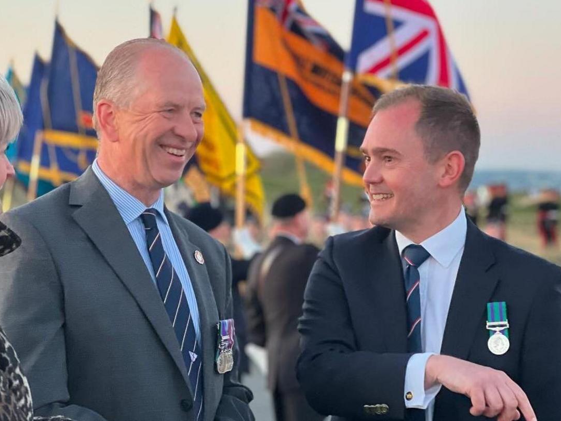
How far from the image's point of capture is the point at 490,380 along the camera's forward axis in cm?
283

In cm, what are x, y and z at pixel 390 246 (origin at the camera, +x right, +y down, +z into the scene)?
(31, 10, 337)

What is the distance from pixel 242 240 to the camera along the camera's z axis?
1130cm

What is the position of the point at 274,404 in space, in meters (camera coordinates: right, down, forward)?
(-0.04, 1.29, 7.91)

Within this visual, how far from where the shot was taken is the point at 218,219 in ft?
30.5

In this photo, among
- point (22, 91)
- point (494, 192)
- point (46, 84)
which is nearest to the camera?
point (46, 84)

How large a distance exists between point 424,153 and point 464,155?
124 mm

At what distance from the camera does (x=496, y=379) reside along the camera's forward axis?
284 centimetres

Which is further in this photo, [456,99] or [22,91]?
[22,91]

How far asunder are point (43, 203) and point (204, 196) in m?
9.52

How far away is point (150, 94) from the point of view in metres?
3.21

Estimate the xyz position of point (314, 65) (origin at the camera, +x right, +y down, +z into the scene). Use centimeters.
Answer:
(34, -144, 1189)

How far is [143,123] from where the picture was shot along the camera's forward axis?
10.5 ft

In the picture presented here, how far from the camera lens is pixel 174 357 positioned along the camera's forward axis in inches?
120

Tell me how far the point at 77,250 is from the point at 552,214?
110ft

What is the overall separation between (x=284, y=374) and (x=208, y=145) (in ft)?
14.7

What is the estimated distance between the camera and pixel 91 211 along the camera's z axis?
3146 mm

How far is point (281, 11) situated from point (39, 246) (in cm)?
903

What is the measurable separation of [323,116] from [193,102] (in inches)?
348

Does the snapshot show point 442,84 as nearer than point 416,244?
No

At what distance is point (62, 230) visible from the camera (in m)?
3.06

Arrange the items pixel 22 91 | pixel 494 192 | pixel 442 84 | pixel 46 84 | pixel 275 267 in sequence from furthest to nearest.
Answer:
1. pixel 494 192
2. pixel 22 91
3. pixel 46 84
4. pixel 442 84
5. pixel 275 267
